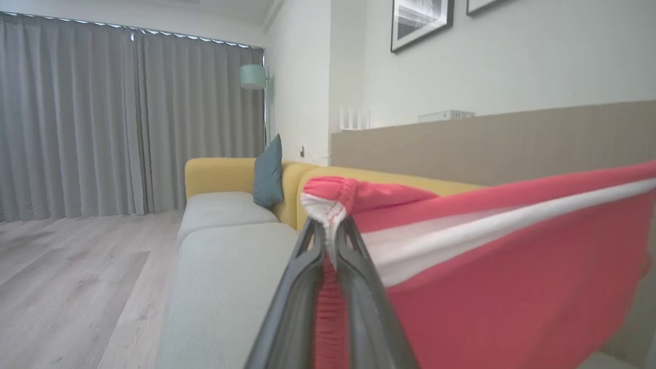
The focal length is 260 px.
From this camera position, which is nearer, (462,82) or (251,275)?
(251,275)

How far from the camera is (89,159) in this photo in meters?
2.649

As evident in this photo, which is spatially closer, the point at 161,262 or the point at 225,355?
the point at 225,355

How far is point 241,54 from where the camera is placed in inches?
128.17

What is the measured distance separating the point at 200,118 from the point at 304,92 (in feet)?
5.469

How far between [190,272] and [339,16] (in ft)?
5.737

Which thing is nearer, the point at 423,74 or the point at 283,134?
the point at 423,74

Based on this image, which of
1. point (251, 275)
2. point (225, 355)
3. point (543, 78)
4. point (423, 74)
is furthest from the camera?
point (423, 74)

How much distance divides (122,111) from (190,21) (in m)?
1.273

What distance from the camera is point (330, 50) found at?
1.712 meters

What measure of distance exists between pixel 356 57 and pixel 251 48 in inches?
82.06

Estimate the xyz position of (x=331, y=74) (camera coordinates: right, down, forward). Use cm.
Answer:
(2.2, -73.1, 172.9)

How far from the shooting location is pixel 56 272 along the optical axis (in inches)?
56.66

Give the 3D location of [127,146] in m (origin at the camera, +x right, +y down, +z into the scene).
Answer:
(-2.210, -0.418, 2.768)

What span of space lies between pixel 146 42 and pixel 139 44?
0.226 feet

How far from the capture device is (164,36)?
286.2 cm

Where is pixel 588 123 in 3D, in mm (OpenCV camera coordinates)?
(610, -143, 576)

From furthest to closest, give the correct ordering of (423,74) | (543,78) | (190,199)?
(190,199) → (423,74) → (543,78)

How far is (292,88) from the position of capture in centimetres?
240.2

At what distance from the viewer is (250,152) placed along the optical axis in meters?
3.407

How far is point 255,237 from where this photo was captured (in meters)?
1.148

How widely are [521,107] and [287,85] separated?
206.9 centimetres

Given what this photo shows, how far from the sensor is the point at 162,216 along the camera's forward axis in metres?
2.810
